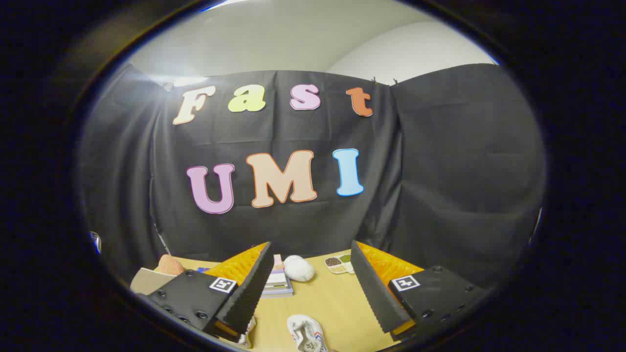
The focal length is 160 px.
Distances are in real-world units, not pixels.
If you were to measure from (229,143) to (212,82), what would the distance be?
575mm

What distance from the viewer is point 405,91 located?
2.755 ft

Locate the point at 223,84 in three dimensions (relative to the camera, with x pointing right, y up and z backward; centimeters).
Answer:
(-61.8, 74.2, -72.9)

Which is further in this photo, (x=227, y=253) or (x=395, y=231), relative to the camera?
(x=395, y=231)

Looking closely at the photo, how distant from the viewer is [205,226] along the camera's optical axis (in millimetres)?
752

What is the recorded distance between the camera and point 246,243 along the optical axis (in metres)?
0.829

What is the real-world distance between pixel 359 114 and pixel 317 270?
3.521ft

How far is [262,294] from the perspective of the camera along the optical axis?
16.36 inches

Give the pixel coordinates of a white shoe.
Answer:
(306, 333)

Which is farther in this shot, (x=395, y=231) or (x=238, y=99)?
(x=395, y=231)

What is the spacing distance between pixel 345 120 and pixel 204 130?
0.872 metres

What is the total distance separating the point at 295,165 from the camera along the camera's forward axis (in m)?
0.871

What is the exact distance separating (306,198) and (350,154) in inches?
15.65

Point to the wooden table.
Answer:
(337, 303)

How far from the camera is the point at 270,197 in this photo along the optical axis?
0.845 metres

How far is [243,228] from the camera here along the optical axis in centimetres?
82.1

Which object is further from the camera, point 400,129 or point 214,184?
point 400,129

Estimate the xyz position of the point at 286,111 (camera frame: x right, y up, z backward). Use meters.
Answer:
(-0.177, 0.476, -0.851)

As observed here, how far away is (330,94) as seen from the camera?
0.914m
